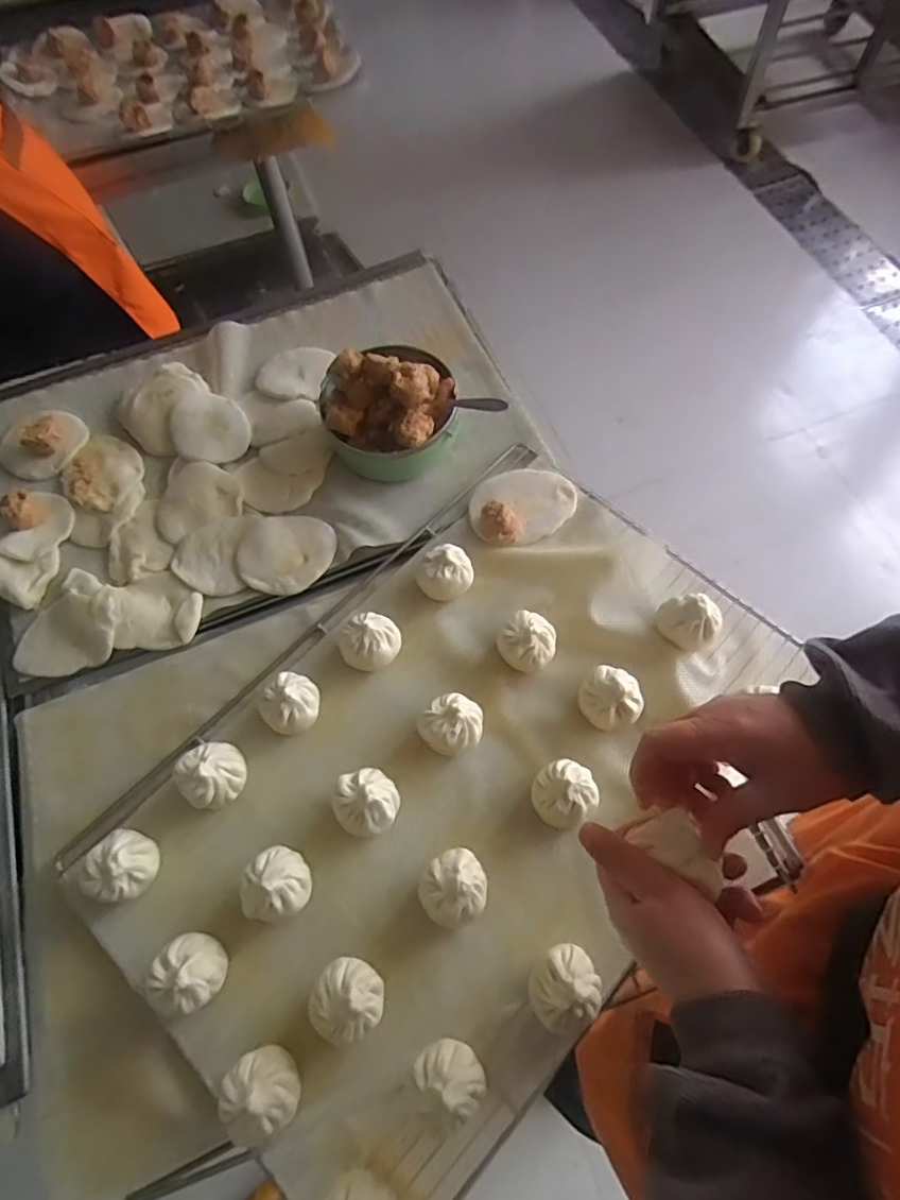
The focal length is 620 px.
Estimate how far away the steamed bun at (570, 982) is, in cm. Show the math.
Endpoints: (560, 943), (560, 1032)
True span ≈ 6.4 cm
Span in pixels = 1032 - 943 = 89 px
Depth = focal length · true span / span in pixels = 620 · 6.4 / 89 = 44.6 cm
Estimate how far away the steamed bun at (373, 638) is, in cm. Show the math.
Endpoints: (337, 642), (402, 642)
True span ≈ 5.9 cm
Span in pixels = 402 - 337 = 65 px
Depth = focal length · true span / span in pixels = 620 · 5.9 / 65 = 56.3 cm
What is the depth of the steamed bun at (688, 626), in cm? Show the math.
Endpoints: (654, 622), (722, 622)
True span ≈ 6.2 cm
Span in pixels = 722 - 654 = 68 px
Depth = focal length · true span / span in pixels = 620 · 6.2 / 68 = 56.5 cm
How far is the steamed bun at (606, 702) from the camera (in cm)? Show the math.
Endpoints: (609, 665), (609, 732)
True span ≈ 5.8 cm
Span in pixels = 732 - 665 = 67 px
Depth = focal length · true span / span in pixels = 620 · 5.8 / 67 = 53.7 cm
